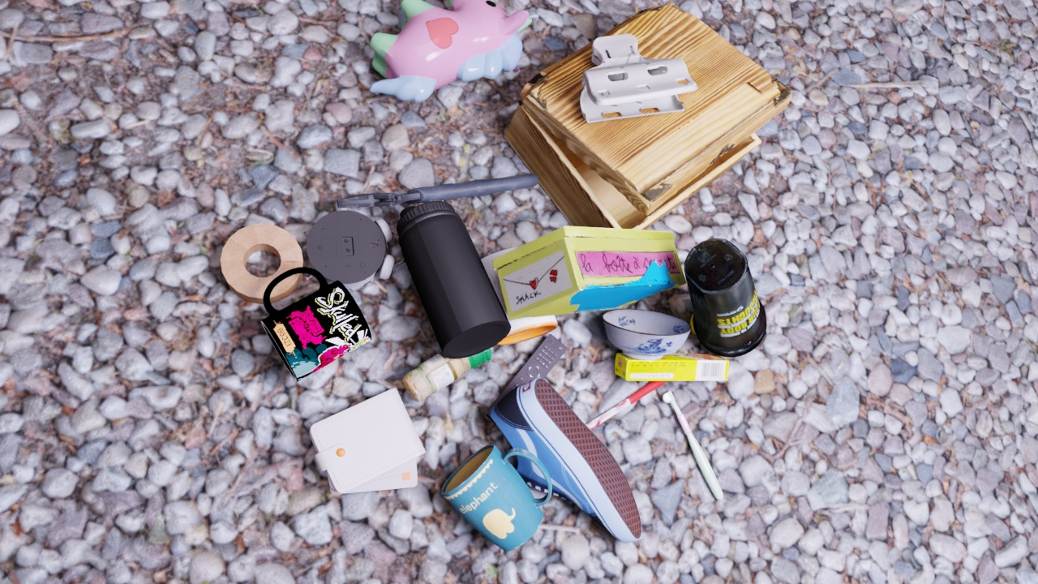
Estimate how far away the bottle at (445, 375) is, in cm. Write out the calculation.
Edge pixels: (411, 396), (492, 347)
Physical size across the view ≈ 11.6 cm
Apparent size = sqrt((492 - 411)^2 + (396 - 347)^2) = 95 px
Focal length ≈ 740 px
Depth = focal length * physical size / apparent size = 740 * 11.6 / 95 = 90.4 cm
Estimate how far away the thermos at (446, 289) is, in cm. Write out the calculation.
Edge pixels: (421, 203), (480, 351)
Physical size across the view ≈ 19.3 cm
Apparent size = sqrt((480 - 421)^2 + (351 - 203)^2) = 159 px
Depth = focal length * physical size / apparent size = 740 * 19.3 / 159 = 89.8 cm
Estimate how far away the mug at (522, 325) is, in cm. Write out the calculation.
Edge pixels: (510, 248), (528, 340)
Physical size across the view ≈ 11.8 cm
Apparent size = sqrt((528 - 510)^2 + (340 - 248)^2) = 94 px
Depth = focal length * physical size / apparent size = 740 * 11.8 / 94 = 92.9 cm
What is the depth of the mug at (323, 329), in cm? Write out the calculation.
Edge pixels: (284, 271), (334, 360)
Physical size across the view ≈ 11.9 cm
Apparent size = sqrt((334 - 284)^2 + (360 - 271)^2) = 102 px
Depth = focal length * physical size / apparent size = 740 * 11.9 / 102 = 86.3 cm
